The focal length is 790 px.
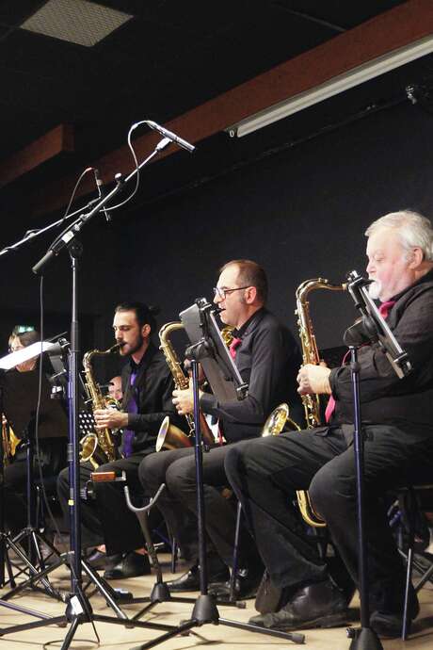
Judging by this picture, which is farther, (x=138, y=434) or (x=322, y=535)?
(x=138, y=434)

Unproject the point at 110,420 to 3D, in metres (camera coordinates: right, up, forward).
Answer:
(-0.61, -0.55, 4.54)

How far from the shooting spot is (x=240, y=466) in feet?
10.2

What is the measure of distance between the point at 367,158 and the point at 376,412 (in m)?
3.82

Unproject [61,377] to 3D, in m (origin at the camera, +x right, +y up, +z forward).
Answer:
(-0.78, -0.26, 3.96)

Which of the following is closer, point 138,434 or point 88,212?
point 88,212

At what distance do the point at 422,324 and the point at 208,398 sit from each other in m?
1.19

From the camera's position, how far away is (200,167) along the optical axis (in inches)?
299

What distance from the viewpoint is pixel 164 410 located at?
15.6ft

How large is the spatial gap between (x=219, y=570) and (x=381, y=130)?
3.77 metres

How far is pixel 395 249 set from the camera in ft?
10.1

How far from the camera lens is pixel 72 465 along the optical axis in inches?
111

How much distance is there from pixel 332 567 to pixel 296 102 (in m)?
4.00

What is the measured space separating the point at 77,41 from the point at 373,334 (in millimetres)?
4149

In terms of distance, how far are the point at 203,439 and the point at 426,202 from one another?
278 cm

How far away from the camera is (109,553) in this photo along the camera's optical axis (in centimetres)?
443

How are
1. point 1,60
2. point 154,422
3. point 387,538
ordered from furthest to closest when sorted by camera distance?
point 1,60, point 154,422, point 387,538

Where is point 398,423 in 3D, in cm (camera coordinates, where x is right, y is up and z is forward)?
(65, -35, 280)

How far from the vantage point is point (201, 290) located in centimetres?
779

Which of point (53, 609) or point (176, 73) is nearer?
point (53, 609)

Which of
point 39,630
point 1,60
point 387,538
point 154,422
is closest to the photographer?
point 387,538

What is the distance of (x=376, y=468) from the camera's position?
271cm

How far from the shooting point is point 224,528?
3561 millimetres
